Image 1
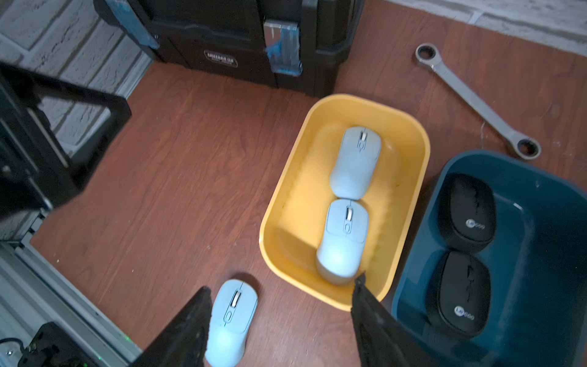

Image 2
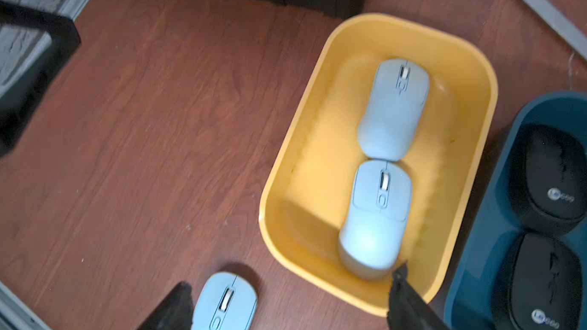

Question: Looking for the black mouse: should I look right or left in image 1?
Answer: right

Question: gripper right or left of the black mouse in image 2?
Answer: left

